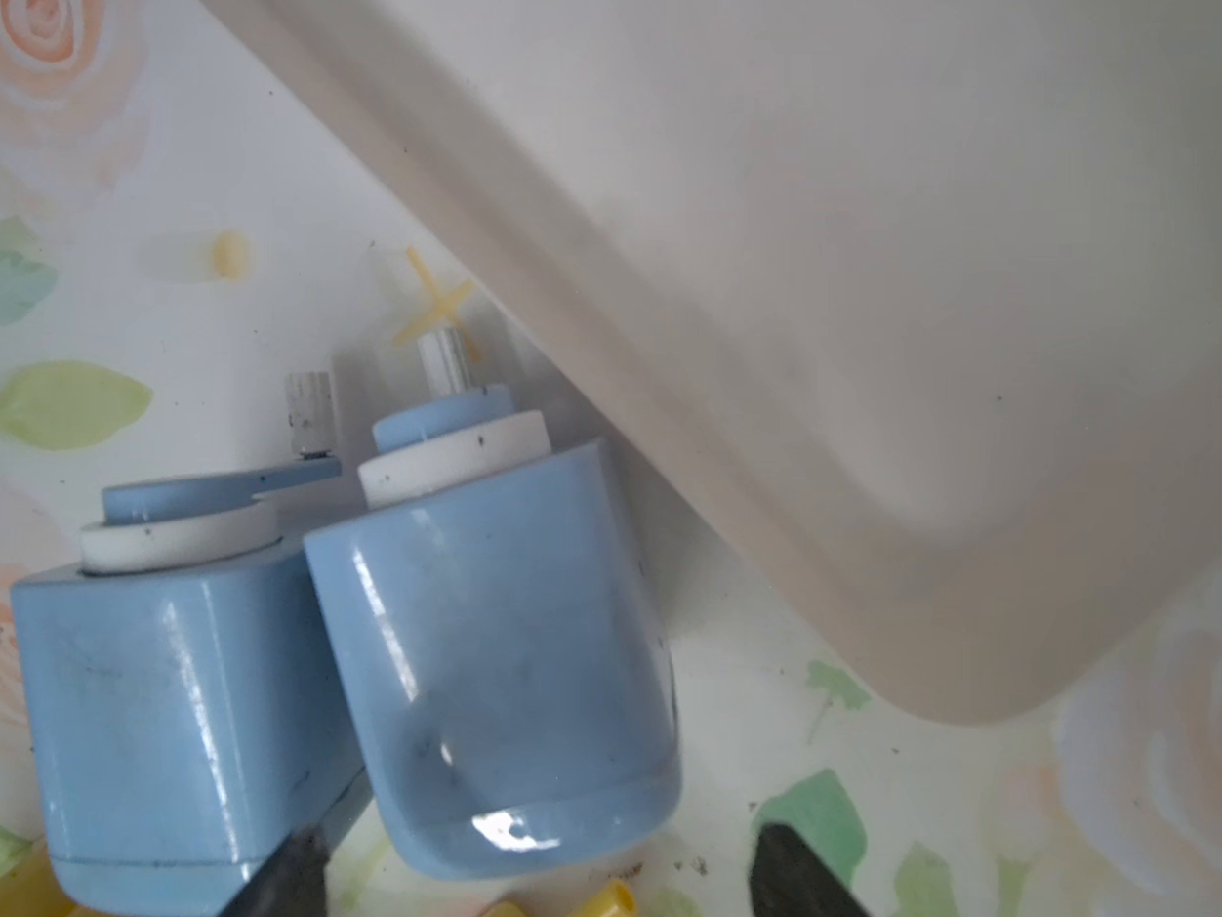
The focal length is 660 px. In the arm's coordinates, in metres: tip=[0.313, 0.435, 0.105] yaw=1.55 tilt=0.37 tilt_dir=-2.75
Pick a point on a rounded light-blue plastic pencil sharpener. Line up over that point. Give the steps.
Rounded light-blue plastic pencil sharpener: at (493, 659)
Where the gripper would land: (556, 795)
Error right in the picture ≈ -0.011 m
Error up in the picture ≈ 0.021 m
Picture right, in the arm's axes = (cos(yaw), sin(yaw)) = (cos(1.55), sin(1.55)) = (0.021, 1.000)
Picture up, in the arm's axes = (-sin(yaw), cos(yaw)) = (-1.000, 0.021)
Move = error right × picture right + error up × picture up = -0.011 × (0.021, 1.000) + 0.021 × (-1.000, 0.021) = (-0.021, -0.011) m
Target = tip + move = (0.313, 0.435) + (-0.021, -0.011) = (0.292, 0.424) m
Distance to move = √((-0.021)² + (-0.011)²) = 0.024 m
Lined up to begin with (within 0.02 m)? 0.024 ≥ 0.02, so no
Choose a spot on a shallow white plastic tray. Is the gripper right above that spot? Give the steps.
Shallow white plastic tray: at (939, 274)
Where the gripper would land: (556, 795)
Error right in the picture ≈ 0.081 m
Error up in the picture ≈ 0.088 m
Picture right, in the arm's axes = (cos(yaw), sin(yaw)) = (cos(1.55), sin(1.55)) = (0.021, 1.000)
Picture up, in the arm's axes = (-sin(yaw), cos(yaw)) = (-1.000, 0.021)
Move = error right × picture right + error up × picture up = 0.081 × (0.021, 1.000) + 0.088 × (-1.000, 0.021) = (-0.086, 0.083) m
Target = tip + move = (0.313, 0.435) + (-0.086, 0.083) = (0.227, 0.518) m
Distance to move = √((-0.086)² + 0.083²) = 0.120 m
Lined up (within 0.02 m)? 0.120 ≥ 0.02, so no
